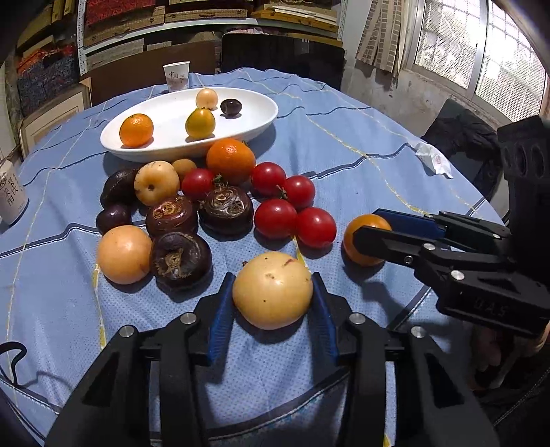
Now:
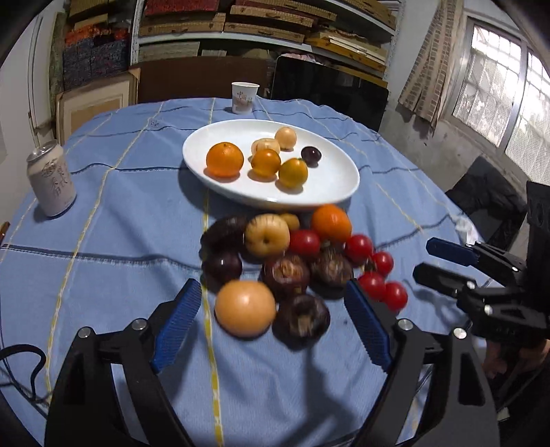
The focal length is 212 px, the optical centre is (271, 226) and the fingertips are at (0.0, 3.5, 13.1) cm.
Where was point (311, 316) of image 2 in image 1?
[182, 253]
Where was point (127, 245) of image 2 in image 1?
[57, 226]
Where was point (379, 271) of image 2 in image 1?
[291, 197]
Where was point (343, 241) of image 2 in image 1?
[247, 174]
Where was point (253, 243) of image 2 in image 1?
[139, 191]
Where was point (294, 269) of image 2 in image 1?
[175, 208]
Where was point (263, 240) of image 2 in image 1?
[148, 186]
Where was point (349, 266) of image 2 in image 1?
[246, 197]
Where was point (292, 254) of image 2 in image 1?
[178, 195]
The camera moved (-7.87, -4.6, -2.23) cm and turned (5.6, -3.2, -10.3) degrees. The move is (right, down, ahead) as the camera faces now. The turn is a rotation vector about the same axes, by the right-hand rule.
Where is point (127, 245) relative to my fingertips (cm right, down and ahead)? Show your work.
In image 1: (57, 226)
Lens distortion: too large to triangulate
Depth by eye ≈ 17.3 cm
Right of the camera ≈ -14.3 cm
Down from the camera ≈ 1.8 cm
Offset = (right, down, depth) - fingertips = (-14.3, 1.8, 17.3) - (0.0, 3.5, 13.1) = (-14.3, -1.7, 4.2) cm
Would the fingertips close on that exact spot? no
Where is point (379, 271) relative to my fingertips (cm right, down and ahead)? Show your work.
In image 1: (291, 197)
Lens distortion: too large to triangulate
Depth by eye ≈ 18.7 cm
Right of the camera ≈ 10.7 cm
Down from the camera ≈ 4.4 cm
Offset = (right, down, depth) - fingertips = (10.7, 4.4, 18.7) - (0.0, 3.5, 13.1) = (10.7, 0.9, 5.6) cm
Would the fingertips close on that exact spot? no
